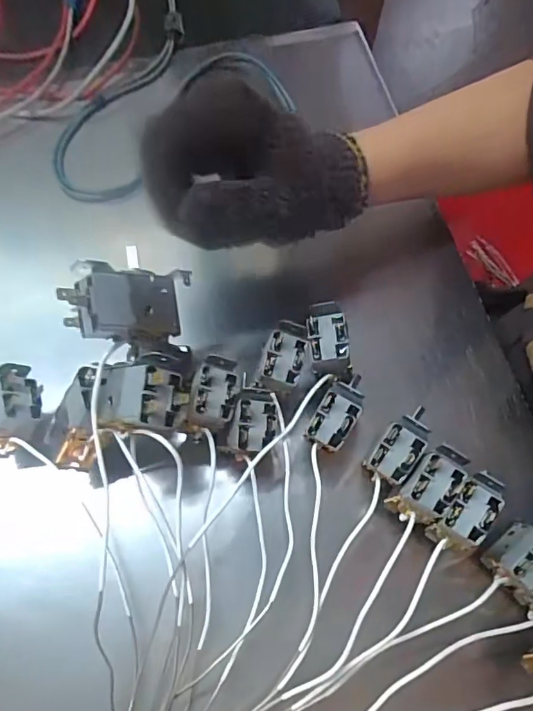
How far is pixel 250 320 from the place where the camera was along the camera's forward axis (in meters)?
0.392

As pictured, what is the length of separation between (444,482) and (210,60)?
1.355 ft

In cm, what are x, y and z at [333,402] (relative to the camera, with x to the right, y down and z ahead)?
(3.9, 2.9, 29.1)

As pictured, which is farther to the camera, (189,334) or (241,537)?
(189,334)

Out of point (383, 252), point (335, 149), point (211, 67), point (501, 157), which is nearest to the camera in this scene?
point (335, 149)

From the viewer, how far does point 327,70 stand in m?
0.503

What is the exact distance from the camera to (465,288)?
403 millimetres

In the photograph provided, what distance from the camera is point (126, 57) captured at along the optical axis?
1.576 ft

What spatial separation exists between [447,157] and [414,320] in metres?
0.114

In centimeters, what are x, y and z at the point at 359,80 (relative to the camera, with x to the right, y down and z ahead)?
(8.4, -24.6, 49.9)

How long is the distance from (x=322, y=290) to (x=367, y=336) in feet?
0.168

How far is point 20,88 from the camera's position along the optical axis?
0.461 m

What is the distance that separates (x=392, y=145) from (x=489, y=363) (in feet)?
0.565

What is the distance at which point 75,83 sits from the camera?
0.462 metres

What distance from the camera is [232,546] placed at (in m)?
0.317

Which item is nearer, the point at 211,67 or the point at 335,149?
the point at 335,149

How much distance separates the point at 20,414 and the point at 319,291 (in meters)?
0.237

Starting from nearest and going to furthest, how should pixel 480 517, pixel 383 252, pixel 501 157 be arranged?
pixel 480 517, pixel 501 157, pixel 383 252

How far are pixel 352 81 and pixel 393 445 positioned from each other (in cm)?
37.0

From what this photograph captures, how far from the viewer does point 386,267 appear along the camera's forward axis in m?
0.416

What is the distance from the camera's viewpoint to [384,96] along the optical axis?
1.646 ft

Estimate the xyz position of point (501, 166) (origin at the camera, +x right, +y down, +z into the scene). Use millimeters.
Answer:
(161, -126, 369)
